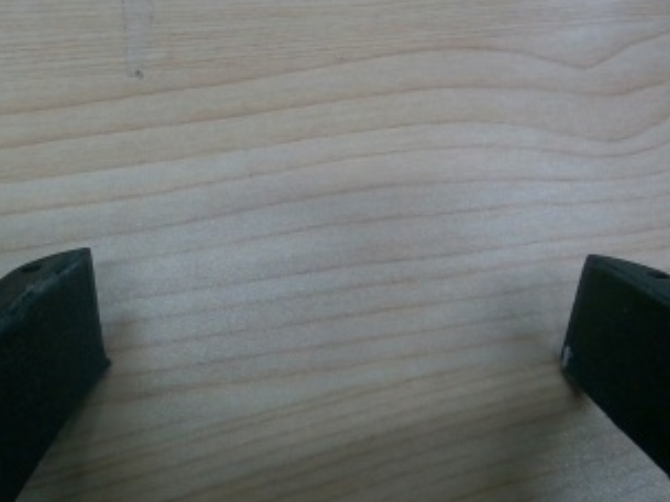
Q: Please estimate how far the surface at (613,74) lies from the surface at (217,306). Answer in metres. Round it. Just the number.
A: 0.13
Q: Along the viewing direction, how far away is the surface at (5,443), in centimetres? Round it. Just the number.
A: 6
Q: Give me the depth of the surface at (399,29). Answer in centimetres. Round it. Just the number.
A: 14
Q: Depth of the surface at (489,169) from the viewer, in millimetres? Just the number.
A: 124
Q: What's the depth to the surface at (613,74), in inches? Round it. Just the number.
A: 6
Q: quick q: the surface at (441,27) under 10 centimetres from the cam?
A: No
